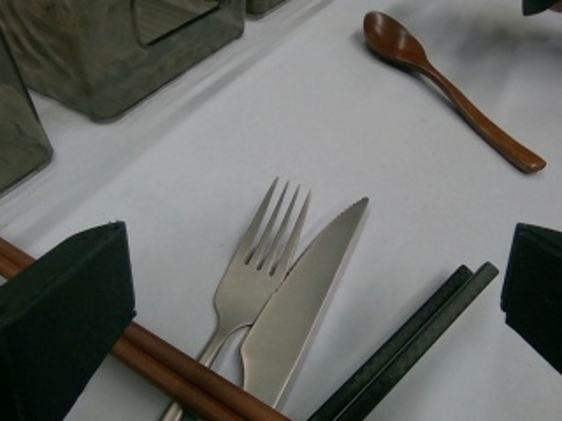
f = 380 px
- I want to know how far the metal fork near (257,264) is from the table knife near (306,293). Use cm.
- 2.5 cm.
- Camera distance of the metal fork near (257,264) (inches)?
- 6.4 in.
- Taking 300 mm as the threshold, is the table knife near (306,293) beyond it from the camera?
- No.
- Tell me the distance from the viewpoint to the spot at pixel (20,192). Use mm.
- 174 mm.
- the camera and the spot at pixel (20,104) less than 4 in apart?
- No.
